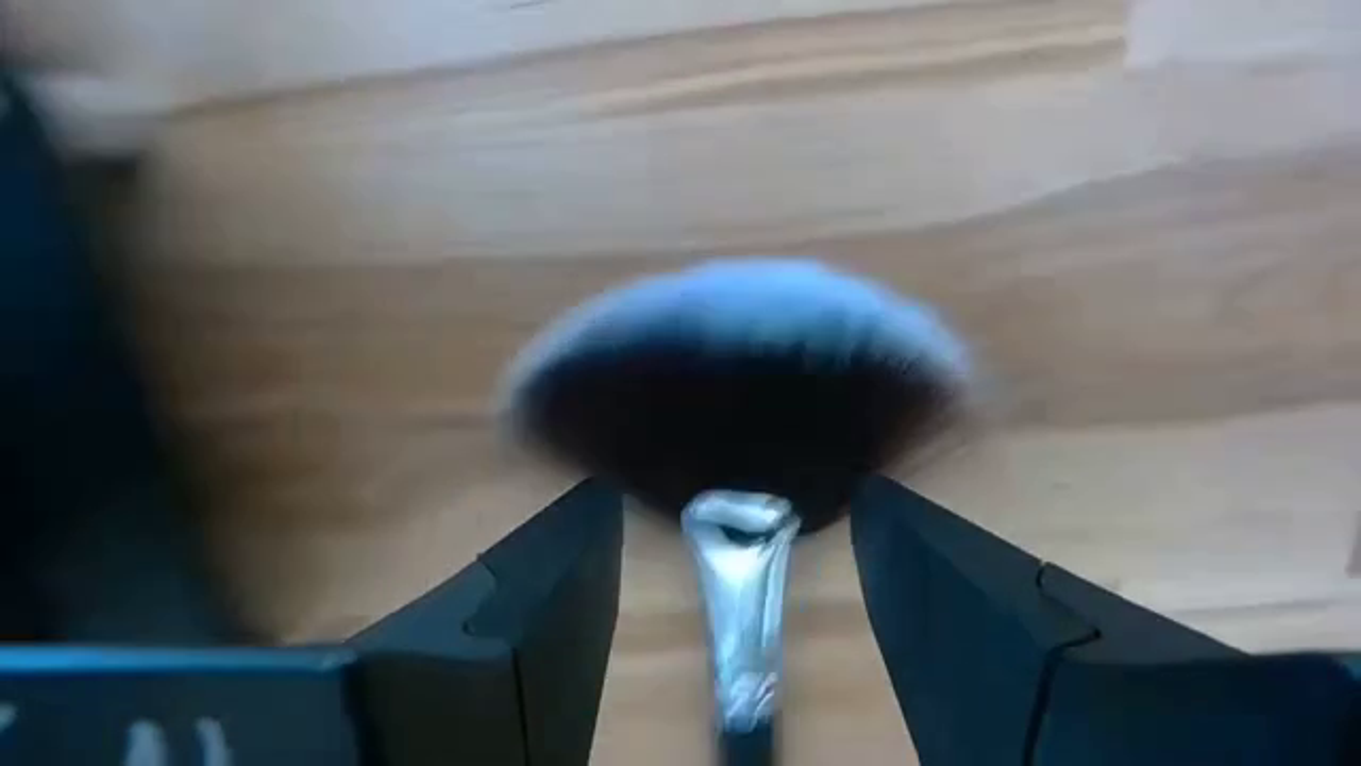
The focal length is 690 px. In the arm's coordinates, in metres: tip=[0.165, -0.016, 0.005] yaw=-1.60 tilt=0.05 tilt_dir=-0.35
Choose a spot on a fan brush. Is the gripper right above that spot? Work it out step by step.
Fan brush: pixel (736, 415)
Going straight down, the gripper lands at: (744, 486)
Offset right in the image ≈ -0.001 m
Offset up in the image ≈ 0.013 m
Image right, in the arm's axes = (cos(yaw), sin(yaw)) = (cos(-1.60), sin(-1.60)) = (-0.029, -1.000)
Image up, in the arm's axes = (-sin(yaw), cos(yaw)) = (1.000, -0.029)
Move = offset right × image right + offset up × image up = -0.001 × (-0.029, -1.000) + 0.013 × (1.000, -0.029) = (0.013, 0.001) m
Target = tip + move = (0.165, -0.016) + (0.013, 0.001) = (0.178, -0.015) m
Distance to move = √(0.013² + 0.001²) = 0.013 m
Lined up (within 0.02 m)? 0.013 < 0.02, so yes
